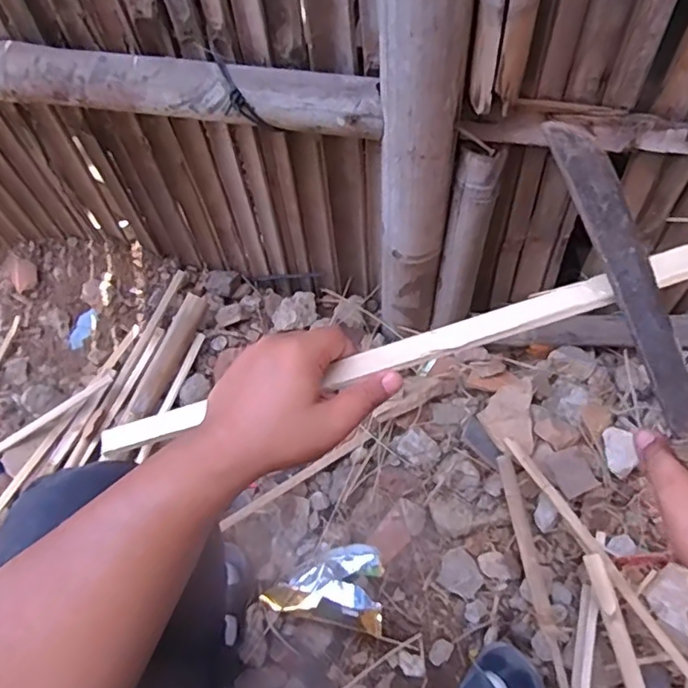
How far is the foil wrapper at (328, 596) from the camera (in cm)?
70.8
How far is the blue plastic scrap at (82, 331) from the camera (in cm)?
84.9
